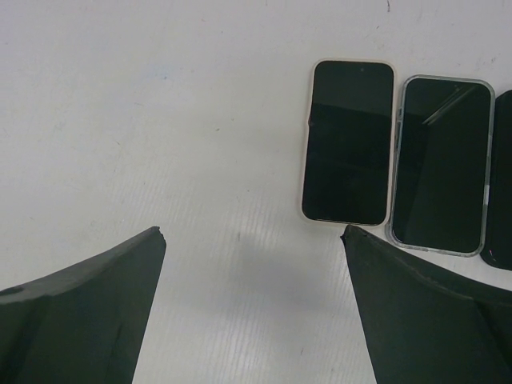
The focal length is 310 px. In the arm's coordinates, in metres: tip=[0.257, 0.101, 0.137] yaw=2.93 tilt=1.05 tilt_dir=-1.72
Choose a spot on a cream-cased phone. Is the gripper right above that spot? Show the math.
Cream-cased phone: pixel (348, 143)
Where the gripper would land: (270, 240)
Error right in the image ~ 0.069 m
Error up in the image ~ 0.082 m
Image right, in the arm's axes = (cos(yaw), sin(yaw)) = (cos(2.93), sin(2.93)) = (-0.978, 0.210)
Image up, in the arm's axes = (-sin(yaw), cos(yaw)) = (-0.210, -0.978)
Move = error right * image right + error up * image up = 0.069 * (-0.978, 0.210) + 0.082 * (-0.210, -0.978) = (-0.085, -0.066) m
New position = tip + move = (0.257, 0.101) + (-0.085, -0.066) = (0.172, 0.035) m
Distance to move = sqrt((-0.085)**2 + (-0.066)**2) = 0.108 m
Lined up (within 0.02 m)? 0.108 >= 0.02, so no
